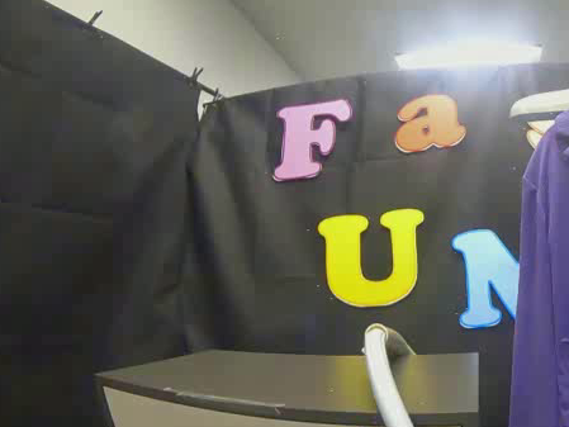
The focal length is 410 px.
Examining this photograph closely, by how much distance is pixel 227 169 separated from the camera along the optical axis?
137.2cm

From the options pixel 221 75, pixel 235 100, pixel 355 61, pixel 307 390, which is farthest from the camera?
pixel 355 61

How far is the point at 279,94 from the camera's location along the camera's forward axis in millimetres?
1427

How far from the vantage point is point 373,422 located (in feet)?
1.13

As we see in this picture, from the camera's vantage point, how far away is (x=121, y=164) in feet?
3.80

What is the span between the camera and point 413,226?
111.0cm

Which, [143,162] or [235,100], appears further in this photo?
[235,100]

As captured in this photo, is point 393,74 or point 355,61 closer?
point 393,74

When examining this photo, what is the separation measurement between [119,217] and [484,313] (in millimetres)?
1051

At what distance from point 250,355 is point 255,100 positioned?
3.449ft

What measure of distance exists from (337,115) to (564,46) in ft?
8.00

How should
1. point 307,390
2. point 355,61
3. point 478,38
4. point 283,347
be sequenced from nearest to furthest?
point 307,390
point 283,347
point 478,38
point 355,61

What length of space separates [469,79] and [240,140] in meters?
0.79

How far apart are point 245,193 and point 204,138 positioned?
0.30 m

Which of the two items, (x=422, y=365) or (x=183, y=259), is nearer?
(x=422, y=365)

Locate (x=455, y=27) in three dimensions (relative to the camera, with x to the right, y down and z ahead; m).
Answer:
(1.042, -1.564, 2.528)

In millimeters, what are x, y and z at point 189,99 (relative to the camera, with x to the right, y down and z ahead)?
(-383, -463, 1455)

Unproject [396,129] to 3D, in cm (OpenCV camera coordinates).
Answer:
(33.3, -30.4, 125.5)

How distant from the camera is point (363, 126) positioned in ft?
4.24

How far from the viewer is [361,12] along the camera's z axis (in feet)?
8.17

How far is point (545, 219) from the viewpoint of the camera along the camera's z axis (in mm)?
476

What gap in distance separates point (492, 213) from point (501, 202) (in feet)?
0.15

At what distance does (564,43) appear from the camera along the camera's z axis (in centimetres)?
240.0
